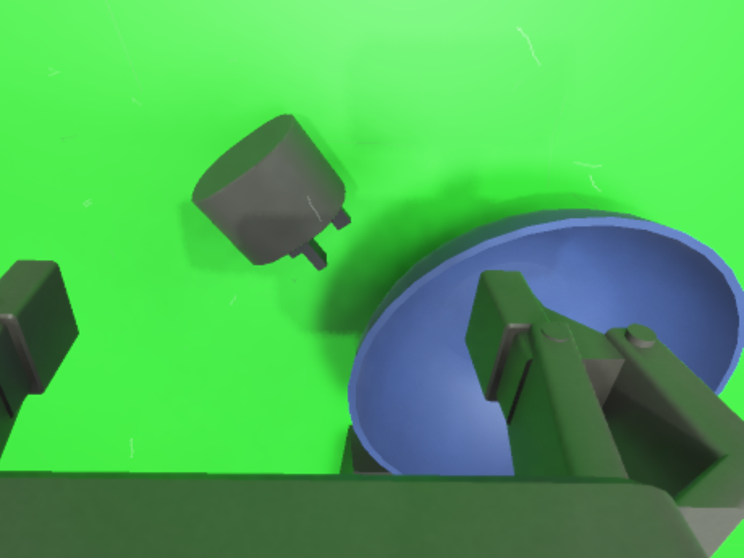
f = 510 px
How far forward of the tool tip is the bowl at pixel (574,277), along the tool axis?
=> 9 centimetres.
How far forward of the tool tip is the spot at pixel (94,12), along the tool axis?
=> 9 centimetres.
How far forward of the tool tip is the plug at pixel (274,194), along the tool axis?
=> 6 centimetres.
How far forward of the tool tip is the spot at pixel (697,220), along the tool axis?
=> 10 centimetres.
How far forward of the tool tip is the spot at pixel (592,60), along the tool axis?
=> 10 centimetres.
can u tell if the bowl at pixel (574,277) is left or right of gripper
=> Going by the photo, right.
